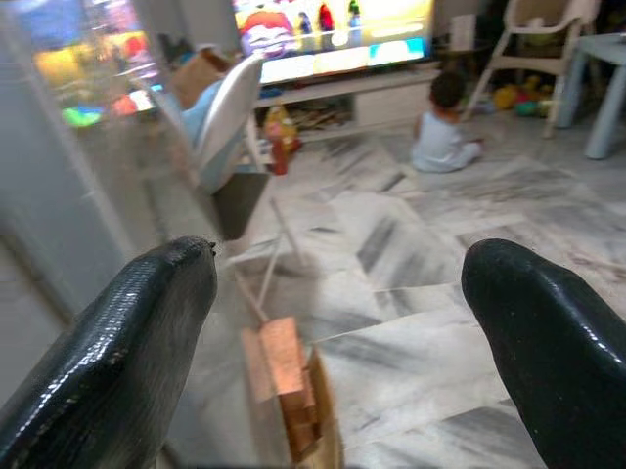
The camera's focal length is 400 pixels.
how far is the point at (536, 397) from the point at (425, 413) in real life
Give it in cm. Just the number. 96
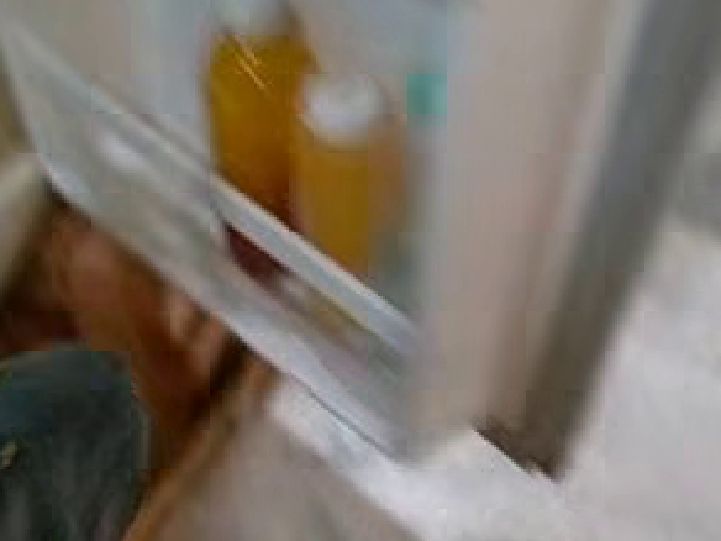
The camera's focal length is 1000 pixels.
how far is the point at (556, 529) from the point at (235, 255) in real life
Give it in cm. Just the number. 44
